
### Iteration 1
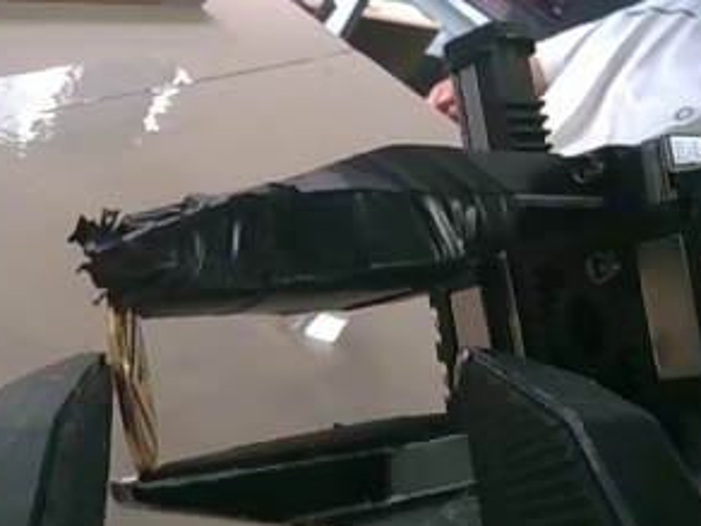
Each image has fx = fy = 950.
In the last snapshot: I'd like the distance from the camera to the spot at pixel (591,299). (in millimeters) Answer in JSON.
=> {"estimate_mm": 145}
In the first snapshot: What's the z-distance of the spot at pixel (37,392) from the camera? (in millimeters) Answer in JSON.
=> {"estimate_mm": 92}

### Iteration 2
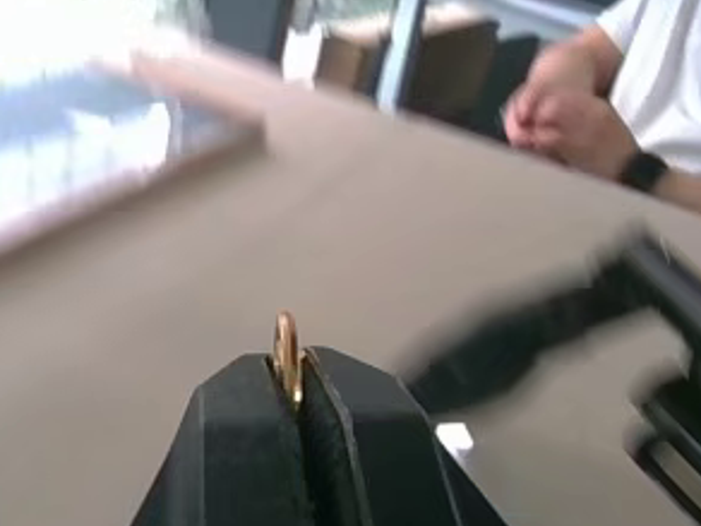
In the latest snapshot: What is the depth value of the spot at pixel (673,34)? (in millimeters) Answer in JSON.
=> {"estimate_mm": 1173}
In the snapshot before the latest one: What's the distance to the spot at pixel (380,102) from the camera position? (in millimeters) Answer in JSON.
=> {"estimate_mm": 639}
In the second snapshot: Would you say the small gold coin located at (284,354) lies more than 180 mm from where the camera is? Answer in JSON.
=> {"estimate": false}
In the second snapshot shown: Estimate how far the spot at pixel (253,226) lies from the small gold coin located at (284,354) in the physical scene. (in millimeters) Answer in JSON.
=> {"estimate_mm": 443}
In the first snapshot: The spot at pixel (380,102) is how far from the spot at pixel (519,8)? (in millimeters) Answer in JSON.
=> {"estimate_mm": 1089}
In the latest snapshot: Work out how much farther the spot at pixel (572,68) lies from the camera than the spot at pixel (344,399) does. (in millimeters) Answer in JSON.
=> {"estimate_mm": 1143}
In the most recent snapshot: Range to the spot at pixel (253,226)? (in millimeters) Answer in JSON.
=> {"estimate_mm": 538}
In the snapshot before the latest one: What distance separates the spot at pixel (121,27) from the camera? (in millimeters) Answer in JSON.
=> {"estimate_mm": 478}
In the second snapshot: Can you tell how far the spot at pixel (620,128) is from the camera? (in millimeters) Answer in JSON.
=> {"estimate_mm": 1004}
